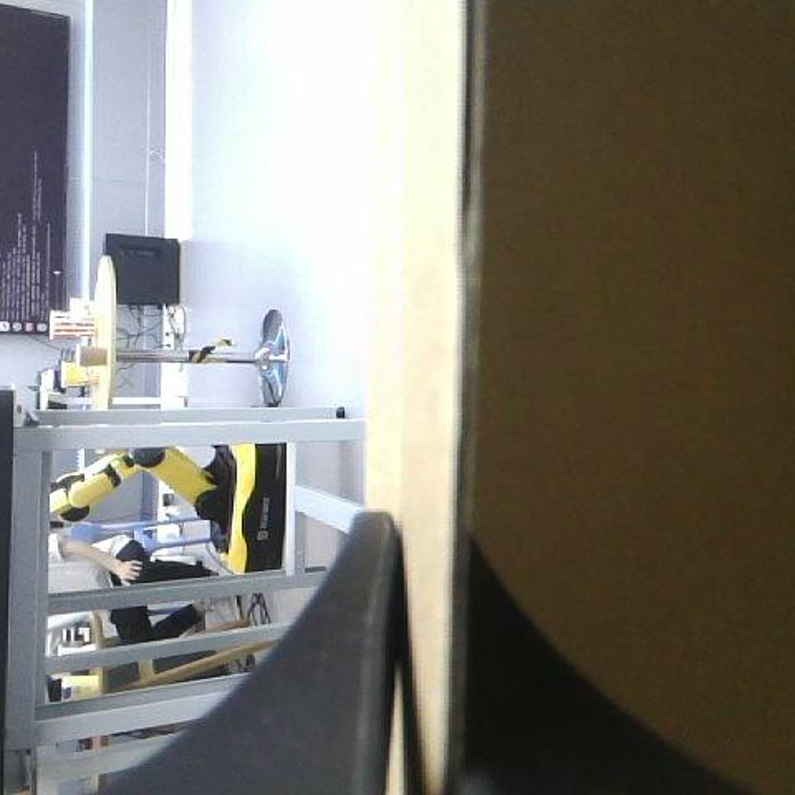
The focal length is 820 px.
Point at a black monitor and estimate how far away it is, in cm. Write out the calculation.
Position in the image: (146, 260)
Edge pixels: (140, 303), (142, 236)
Apparent size = sqrt((142 - 140)^2 + (303 - 236)^2) = 67 px
Physical size: about 43.0 cm
Depth = focal length * physical size / apparent size = 820 * 43.0 / 67 = 526.3 cm
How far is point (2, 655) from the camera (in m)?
1.605
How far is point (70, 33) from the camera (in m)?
5.136
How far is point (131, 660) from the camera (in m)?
3.205
